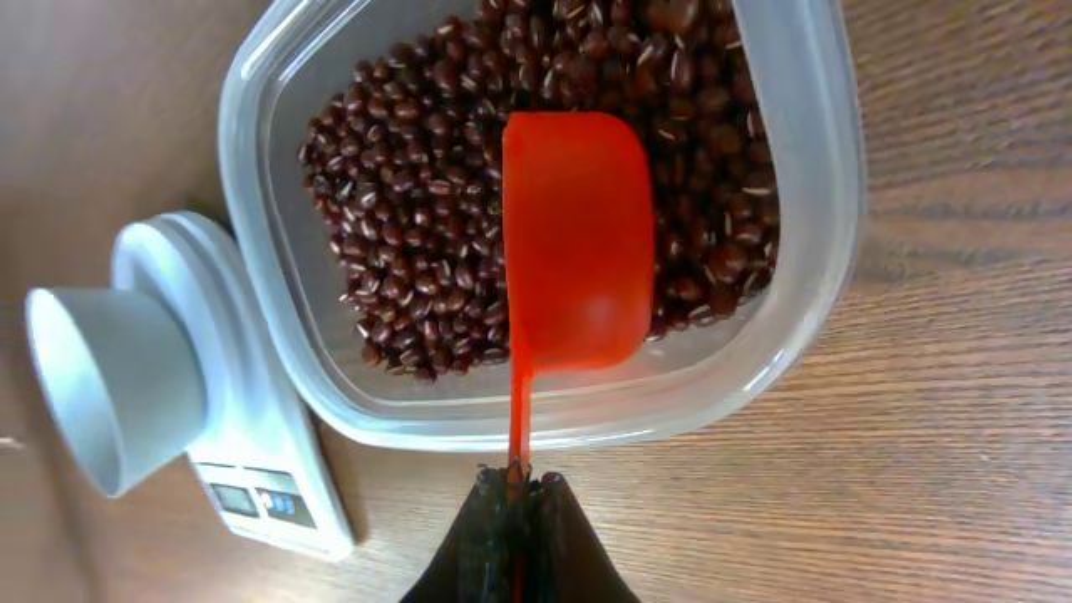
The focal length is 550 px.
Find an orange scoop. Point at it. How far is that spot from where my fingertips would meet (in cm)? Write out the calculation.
Where the fingertips would meet: at (530, 499), depth ≈ 9.5 cm
Orange scoop: at (578, 220), depth ≈ 10.1 cm
Forward = object depth - fingertip depth = 10.1 - 9.5 = 0.6 cm
Right of the fingertips ≈ 0.9 cm
Down from the fingertips ≈ -5.0 cm
Total distance = √(forward² + right² + down²) = √(0.6² + 0.9² + (-5.0)²) = 5.1 cm
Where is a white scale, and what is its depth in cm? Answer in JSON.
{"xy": [176, 260], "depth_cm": 29.0}
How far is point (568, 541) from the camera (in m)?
0.07
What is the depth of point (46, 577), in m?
0.86
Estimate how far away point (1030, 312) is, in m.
0.12
